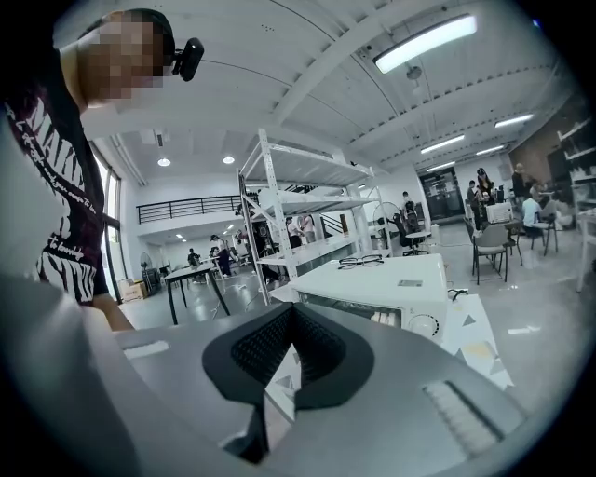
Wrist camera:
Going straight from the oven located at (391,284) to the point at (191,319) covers two hundred sixty centimetres.
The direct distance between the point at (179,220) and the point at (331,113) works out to six hundred sixty-six centimetres.
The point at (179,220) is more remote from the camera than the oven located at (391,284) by four hundred seventy-five centimetres.
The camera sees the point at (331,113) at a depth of one hundred eighty centimetres.
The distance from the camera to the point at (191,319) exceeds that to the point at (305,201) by sixty-two centimetres.
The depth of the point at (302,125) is one hundred ninety-four centimetres.
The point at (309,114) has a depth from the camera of one hundred seventy-seven centimetres.
